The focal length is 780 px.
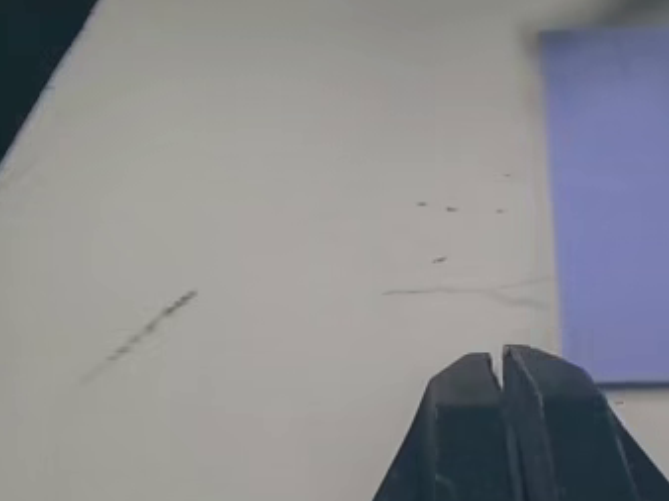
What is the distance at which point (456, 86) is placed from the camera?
151 millimetres

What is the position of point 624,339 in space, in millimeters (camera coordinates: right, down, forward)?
(42, 13, 107)

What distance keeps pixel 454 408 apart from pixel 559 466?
1.3 centimetres

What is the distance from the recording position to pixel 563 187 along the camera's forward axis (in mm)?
128

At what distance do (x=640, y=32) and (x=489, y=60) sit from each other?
0.030 meters

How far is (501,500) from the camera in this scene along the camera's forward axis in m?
0.065

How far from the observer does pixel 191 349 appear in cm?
12.4

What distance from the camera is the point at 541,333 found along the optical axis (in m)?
0.110

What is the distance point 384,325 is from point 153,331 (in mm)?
37

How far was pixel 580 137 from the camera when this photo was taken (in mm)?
134

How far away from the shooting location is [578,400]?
7.5 centimetres

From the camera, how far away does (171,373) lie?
122mm

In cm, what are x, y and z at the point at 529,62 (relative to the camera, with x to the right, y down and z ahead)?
(3.8, -3.7, 15.0)

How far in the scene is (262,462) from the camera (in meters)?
0.108

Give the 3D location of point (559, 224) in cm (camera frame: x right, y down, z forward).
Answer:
(3.7, -0.4, 12.4)

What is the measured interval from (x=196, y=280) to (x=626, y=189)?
0.072 metres

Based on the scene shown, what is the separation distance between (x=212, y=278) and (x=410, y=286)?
0.108 feet
